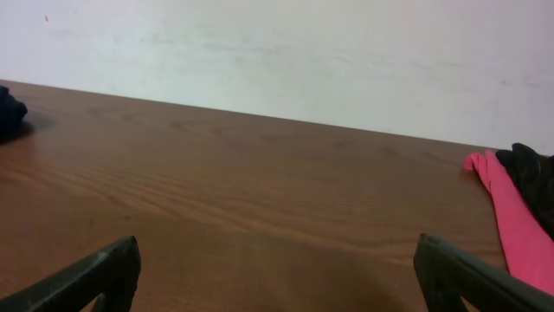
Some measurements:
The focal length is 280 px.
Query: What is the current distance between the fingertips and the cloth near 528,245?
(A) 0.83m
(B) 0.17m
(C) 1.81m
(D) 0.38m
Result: D
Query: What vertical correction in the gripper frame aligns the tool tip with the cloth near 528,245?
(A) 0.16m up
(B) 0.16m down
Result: B
